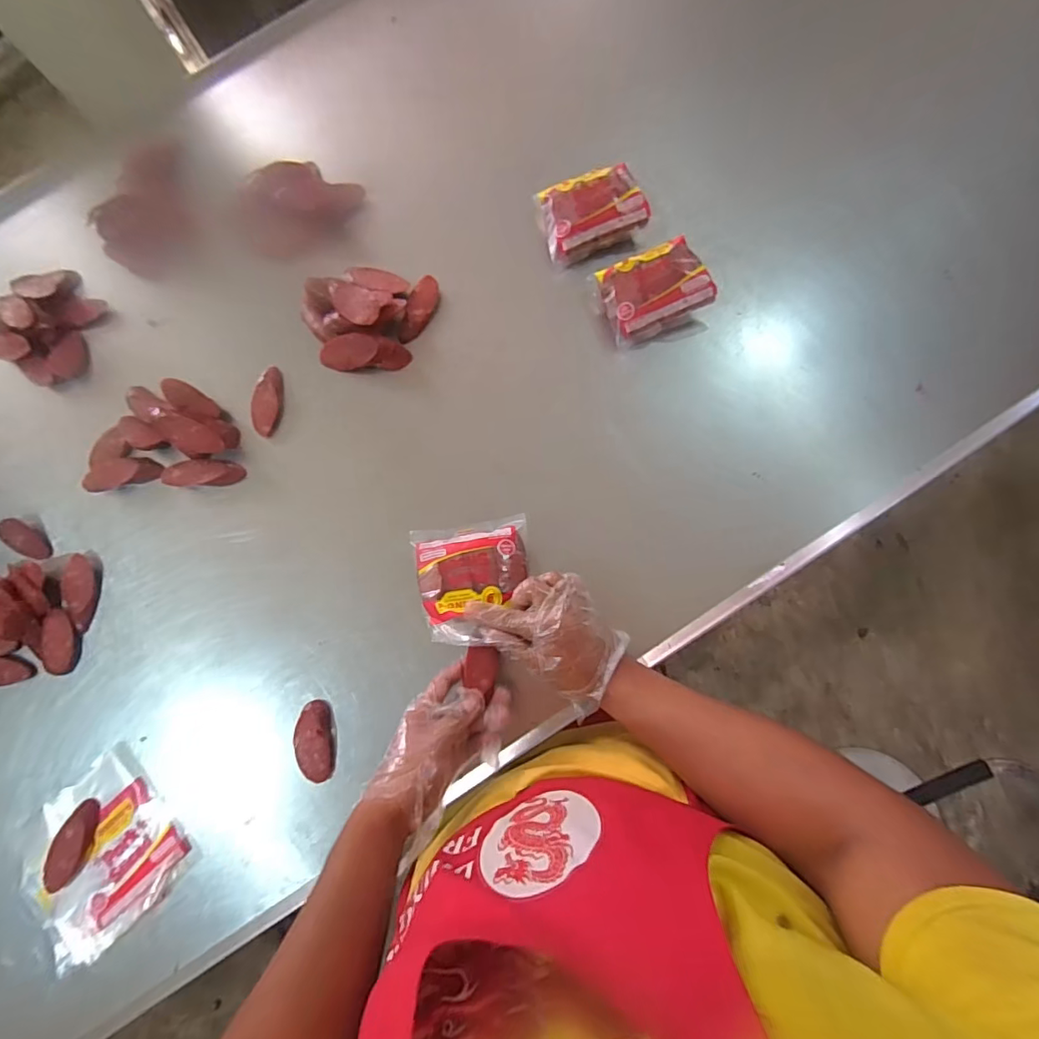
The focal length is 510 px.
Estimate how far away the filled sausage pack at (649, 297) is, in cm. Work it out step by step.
Opposite edges: (602, 314), (707, 268)
True size ≈ 14.7 cm
Size in pixels = √((707 − 602)² + (314 − 268)²) = 115 px
Depth = focal length × true size / size in pixels = 510 × 14.7 / 115 = 65.2 cm
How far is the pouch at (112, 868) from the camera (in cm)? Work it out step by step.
Opposite edges: (125, 744), (58, 974)
True size ≈ 28.6 cm
Size in pixels = √((125 − 58)² + (974 − 744)²) = 240 px
Depth = focal length × true size / size in pixels = 510 × 28.6 / 240 = 60.8 cm
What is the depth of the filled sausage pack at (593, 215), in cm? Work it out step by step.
Opposite edges: (544, 235), (642, 191)
True size ≈ 14.3 cm
Size in pixels = √((642 − 544)² + (235 − 191)²) = 107 px
Depth = focal length × true size / size in pixels = 510 × 14.3 / 107 = 68.2 cm
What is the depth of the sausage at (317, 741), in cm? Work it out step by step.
Opposite edges: (314, 699), (318, 784)
True size ≈ 10.4 cm
Size in pixels = √((318 − 314)² + (784 − 699)²) = 85 px
Depth = focal length × true size / size in pixels = 510 × 10.4 / 85 = 62.4 cm
